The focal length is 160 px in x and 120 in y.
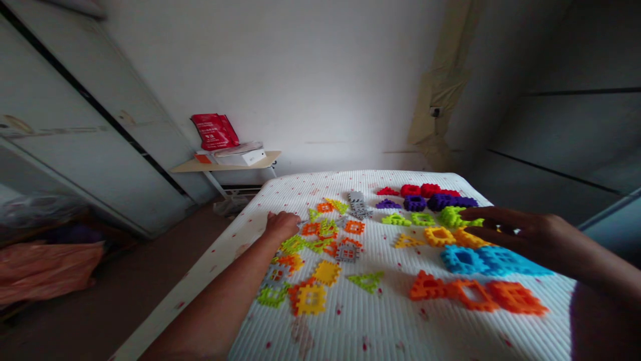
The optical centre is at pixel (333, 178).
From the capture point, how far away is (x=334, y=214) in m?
0.51

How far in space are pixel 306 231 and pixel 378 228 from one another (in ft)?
0.67

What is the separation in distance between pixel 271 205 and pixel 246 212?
0.270ft

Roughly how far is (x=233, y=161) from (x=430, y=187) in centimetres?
125.7

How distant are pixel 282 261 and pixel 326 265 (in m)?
0.10

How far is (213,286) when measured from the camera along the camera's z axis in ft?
0.79

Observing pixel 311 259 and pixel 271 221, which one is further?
pixel 271 221

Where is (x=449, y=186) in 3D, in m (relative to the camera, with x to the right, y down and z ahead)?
(0.431, 0.040, 0.585)

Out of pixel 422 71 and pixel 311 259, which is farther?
pixel 422 71

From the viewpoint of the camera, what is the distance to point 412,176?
0.67 metres

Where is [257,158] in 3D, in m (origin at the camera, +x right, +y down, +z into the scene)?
(-0.593, -0.205, 1.233)

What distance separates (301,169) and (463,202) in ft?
4.31

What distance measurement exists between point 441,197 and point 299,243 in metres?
0.44

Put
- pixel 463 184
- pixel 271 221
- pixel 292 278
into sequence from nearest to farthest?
pixel 292 278, pixel 271 221, pixel 463 184

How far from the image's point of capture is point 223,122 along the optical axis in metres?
1.25

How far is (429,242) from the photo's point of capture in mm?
380

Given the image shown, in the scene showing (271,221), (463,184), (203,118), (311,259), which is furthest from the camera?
(203,118)

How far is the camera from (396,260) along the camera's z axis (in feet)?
1.16

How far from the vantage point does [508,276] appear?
1.015 ft

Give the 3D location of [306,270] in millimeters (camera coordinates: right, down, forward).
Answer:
(-58, 269, 348)

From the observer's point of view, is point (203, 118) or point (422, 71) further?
point (203, 118)

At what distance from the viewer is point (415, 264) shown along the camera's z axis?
342mm

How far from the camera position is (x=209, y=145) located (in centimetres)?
124.5
